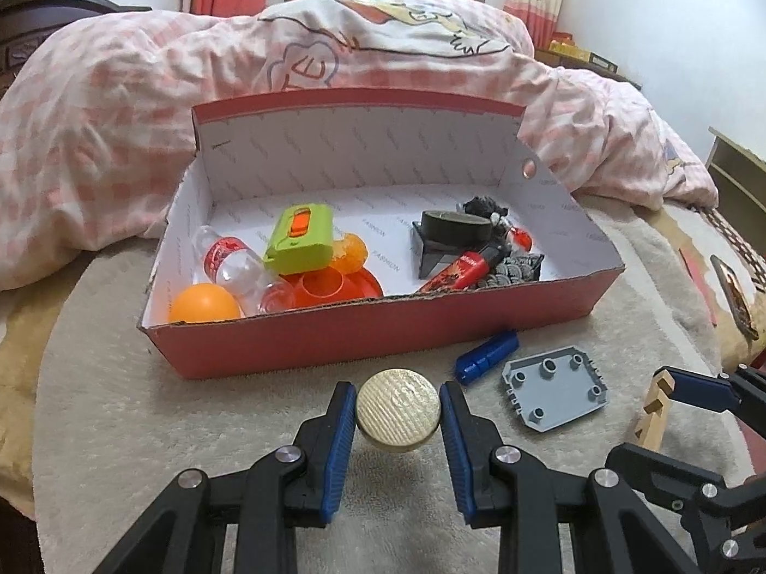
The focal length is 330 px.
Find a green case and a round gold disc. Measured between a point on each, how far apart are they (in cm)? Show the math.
Green case: at (301, 239), depth ≈ 17.6 cm
Round gold disc: at (397, 411), depth ≈ 11.0 cm
Offset in the image plane ≈ 9.0 cm
Depth offset = 17.6 - 11.0 = 6.6 cm
Straight-line distance = sqrt(offset in the image plane^2 + depth offset^2) = sqrt(9.0^2 + 6.6^2) = 11.2 cm
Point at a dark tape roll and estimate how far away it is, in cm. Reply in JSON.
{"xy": [454, 225], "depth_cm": 20.3}
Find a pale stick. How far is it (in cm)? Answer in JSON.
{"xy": [652, 418], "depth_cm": 11.6}
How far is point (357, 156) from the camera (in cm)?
25.7
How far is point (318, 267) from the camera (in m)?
0.178
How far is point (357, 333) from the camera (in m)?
0.156
